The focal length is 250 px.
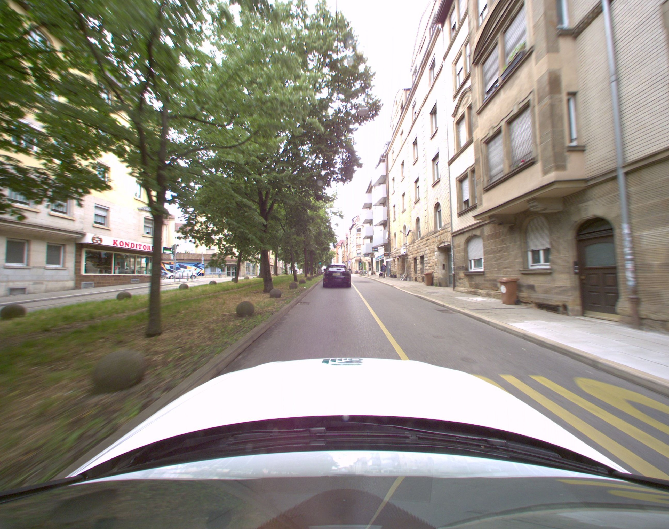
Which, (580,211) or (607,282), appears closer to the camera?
(607,282)

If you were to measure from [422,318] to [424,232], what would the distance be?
13.3 meters

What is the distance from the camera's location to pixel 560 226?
731 centimetres

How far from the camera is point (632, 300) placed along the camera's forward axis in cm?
545

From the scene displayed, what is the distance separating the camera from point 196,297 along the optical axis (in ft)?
36.5

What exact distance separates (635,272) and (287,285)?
14.7 metres

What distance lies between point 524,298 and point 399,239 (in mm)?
18521

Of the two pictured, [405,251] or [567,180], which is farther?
[405,251]

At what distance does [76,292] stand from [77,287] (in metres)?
1.32

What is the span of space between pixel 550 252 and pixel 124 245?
27296mm

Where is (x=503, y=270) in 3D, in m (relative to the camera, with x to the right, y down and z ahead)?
(6.48, 0.27, 9.87)

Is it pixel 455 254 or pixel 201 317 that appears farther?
pixel 455 254

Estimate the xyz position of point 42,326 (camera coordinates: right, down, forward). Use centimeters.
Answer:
(-692, 146, 584)

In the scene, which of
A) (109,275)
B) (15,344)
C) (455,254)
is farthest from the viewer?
(109,275)

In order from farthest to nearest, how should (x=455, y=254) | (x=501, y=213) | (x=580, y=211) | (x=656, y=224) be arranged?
(x=455, y=254), (x=501, y=213), (x=580, y=211), (x=656, y=224)

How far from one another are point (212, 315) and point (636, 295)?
10084mm

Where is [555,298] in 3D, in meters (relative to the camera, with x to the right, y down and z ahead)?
(6.42, 1.04, 7.43)

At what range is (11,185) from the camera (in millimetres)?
5211

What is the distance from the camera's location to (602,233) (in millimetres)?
6272

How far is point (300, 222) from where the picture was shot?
44.3 feet

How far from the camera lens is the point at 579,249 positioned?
22.8 feet

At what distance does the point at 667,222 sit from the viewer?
492 centimetres

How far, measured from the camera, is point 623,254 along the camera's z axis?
18.4 ft
